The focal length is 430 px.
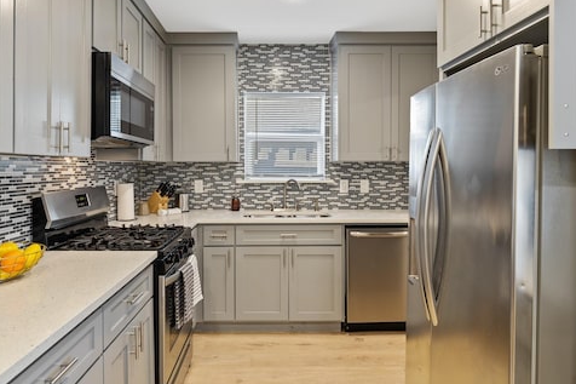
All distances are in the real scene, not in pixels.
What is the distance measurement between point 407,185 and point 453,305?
251cm

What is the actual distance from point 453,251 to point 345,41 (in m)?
2.53

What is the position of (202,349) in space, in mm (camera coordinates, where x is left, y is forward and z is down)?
(635, 3202, 1157)

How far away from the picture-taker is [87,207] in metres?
2.59

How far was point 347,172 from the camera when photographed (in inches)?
163

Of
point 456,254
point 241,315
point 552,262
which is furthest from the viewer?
point 241,315

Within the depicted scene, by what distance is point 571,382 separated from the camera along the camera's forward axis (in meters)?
1.43

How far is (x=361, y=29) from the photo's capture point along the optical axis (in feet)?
11.9

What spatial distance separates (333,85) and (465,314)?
2.74 metres

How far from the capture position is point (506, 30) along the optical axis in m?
1.64

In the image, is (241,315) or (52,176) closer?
(52,176)

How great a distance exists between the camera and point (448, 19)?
6.98 ft

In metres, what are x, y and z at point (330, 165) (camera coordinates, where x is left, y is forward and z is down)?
(-0.40, 4.14, -0.26)

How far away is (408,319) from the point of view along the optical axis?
7.29 ft

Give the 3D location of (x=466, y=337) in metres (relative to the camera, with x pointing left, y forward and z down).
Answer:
(-0.66, 1.67, 0.53)

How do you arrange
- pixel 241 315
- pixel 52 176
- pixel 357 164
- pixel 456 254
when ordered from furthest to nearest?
1. pixel 357 164
2. pixel 241 315
3. pixel 52 176
4. pixel 456 254

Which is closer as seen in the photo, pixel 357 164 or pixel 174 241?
pixel 174 241

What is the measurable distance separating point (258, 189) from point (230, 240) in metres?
0.79

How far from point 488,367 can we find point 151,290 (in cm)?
146

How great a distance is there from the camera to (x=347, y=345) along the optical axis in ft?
11.0

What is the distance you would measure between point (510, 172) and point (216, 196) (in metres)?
3.04

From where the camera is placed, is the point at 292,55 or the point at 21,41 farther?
the point at 292,55

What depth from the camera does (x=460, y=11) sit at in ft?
6.55
